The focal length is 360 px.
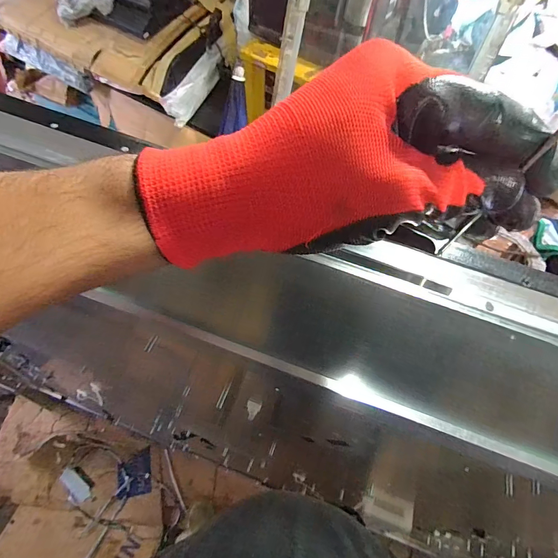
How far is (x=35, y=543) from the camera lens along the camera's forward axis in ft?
3.758

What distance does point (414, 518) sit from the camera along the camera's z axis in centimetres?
130.1

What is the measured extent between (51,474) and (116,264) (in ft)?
4.779

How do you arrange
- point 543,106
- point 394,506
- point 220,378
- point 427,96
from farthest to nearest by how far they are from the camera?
point 543,106 > point 220,378 > point 394,506 > point 427,96

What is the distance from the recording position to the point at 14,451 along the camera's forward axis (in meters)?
1.239

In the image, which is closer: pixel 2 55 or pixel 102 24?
pixel 102 24

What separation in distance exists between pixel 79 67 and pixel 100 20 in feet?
0.558

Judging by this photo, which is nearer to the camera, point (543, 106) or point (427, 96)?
point (427, 96)

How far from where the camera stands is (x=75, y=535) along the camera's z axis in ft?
3.836

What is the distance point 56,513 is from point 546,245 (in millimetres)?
2249

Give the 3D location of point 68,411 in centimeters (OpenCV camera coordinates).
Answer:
(-78.4, 49.3, 133.3)

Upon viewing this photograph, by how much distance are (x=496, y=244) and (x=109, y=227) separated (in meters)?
2.133

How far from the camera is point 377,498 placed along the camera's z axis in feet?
4.437

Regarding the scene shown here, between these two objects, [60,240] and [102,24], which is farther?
[102,24]

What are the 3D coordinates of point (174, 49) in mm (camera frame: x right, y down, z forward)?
(-336, -738, 1155)

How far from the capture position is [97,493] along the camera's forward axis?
1.221m

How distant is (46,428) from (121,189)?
149.3cm

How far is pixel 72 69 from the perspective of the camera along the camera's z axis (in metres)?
1.221

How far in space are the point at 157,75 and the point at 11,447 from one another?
1.354 meters

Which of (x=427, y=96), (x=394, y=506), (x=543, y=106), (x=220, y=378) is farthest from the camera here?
(x=543, y=106)

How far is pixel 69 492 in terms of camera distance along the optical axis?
121.8 centimetres

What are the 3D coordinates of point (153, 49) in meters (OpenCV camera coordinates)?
(-0.407, -0.741, 1.161)

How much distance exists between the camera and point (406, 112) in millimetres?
139
